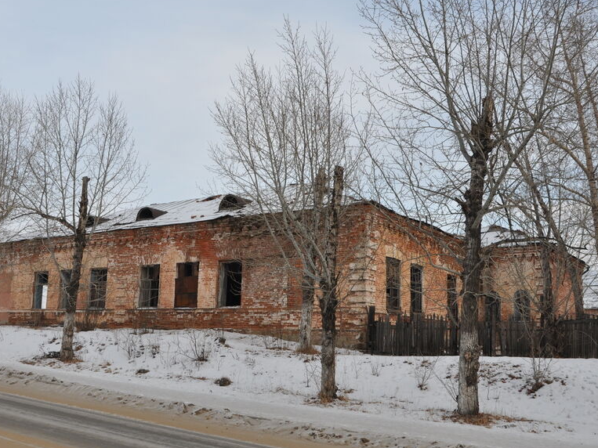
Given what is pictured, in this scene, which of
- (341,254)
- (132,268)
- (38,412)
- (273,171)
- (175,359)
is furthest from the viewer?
(132,268)

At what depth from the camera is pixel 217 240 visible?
22450mm

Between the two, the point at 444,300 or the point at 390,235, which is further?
the point at 444,300

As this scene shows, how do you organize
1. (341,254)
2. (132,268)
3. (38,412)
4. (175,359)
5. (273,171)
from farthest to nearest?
1. (132,268)
2. (341,254)
3. (175,359)
4. (273,171)
5. (38,412)

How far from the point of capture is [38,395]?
11.5 m

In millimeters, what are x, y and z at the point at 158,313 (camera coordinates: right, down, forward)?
(-5400, 3452, 23318)

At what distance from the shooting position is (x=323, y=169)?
45.5ft

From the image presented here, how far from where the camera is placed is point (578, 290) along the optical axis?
17900 millimetres

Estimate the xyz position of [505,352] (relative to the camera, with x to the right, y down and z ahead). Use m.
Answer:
(5.36, 3.33, 16.26)

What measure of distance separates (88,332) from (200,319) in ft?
13.0

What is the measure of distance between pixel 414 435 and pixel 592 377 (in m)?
5.97

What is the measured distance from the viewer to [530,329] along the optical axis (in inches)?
618

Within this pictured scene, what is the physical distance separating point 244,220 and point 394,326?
692 cm

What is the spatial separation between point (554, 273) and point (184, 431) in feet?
45.6

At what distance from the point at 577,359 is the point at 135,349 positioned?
11483 mm

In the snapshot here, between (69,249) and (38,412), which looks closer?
(38,412)

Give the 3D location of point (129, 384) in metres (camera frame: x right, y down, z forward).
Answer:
(-3.67, 3.49, 13.13)

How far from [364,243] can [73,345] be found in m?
9.48

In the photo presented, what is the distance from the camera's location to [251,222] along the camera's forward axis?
2126 cm

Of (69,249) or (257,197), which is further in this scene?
(69,249)

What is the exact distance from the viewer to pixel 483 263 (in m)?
12.9

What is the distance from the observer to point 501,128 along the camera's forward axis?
10866mm

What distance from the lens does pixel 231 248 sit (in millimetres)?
22110
